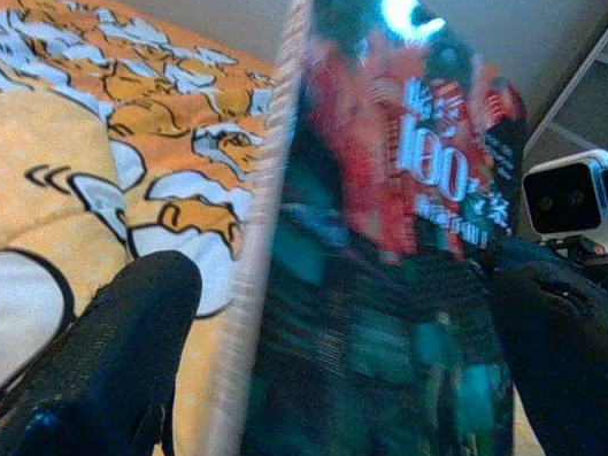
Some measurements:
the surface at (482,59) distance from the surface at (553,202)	10.0 centimetres.
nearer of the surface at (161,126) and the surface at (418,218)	The surface at (418,218).
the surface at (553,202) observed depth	27.0 centimetres.
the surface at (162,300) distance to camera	8.2 centimetres.
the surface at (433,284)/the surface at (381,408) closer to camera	The surface at (381,408).
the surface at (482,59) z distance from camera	22.3 centimetres.
